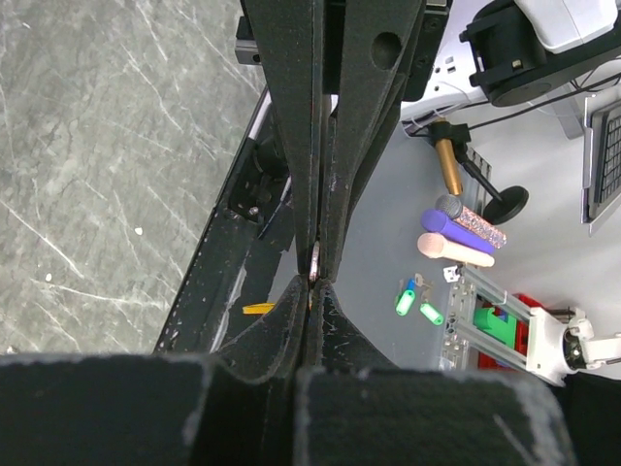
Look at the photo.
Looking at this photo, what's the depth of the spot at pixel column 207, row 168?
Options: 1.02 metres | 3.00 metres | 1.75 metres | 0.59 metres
0.59 metres
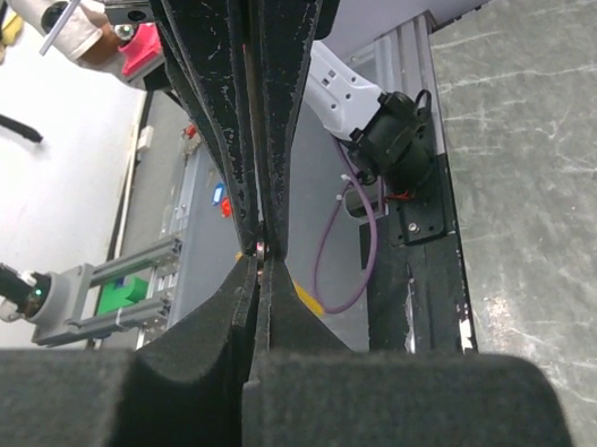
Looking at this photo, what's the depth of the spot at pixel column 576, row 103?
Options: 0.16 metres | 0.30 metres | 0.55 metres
0.55 metres
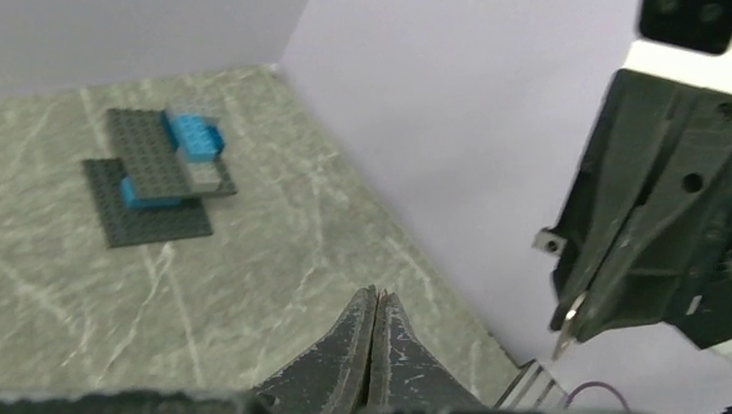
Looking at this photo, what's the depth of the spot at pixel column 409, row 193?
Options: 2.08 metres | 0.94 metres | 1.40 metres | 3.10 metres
0.94 metres
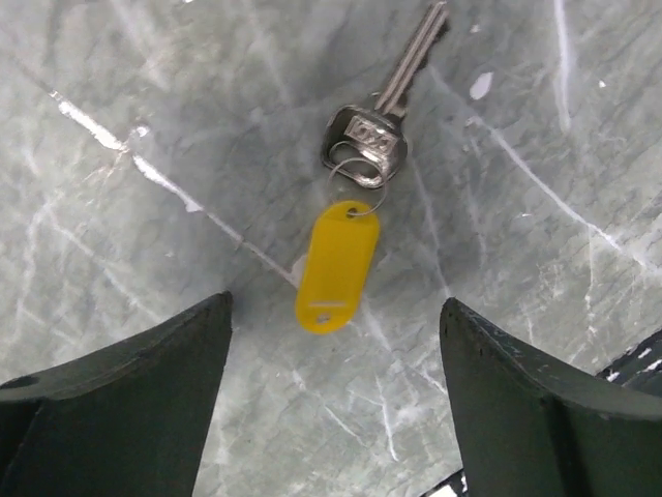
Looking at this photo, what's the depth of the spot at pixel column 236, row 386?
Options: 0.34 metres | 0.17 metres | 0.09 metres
0.17 metres
